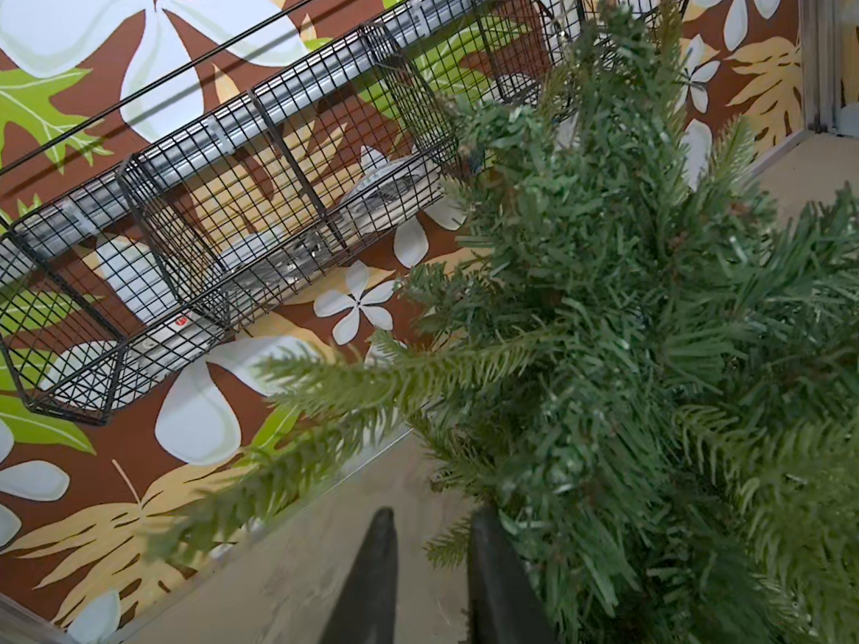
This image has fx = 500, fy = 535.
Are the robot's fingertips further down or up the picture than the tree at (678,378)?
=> down
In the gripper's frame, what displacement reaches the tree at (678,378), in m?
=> right by 0.091 m / down by 0.032 m / forward by 0.082 m
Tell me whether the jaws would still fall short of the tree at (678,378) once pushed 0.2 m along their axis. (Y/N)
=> N
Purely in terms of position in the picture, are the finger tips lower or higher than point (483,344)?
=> lower
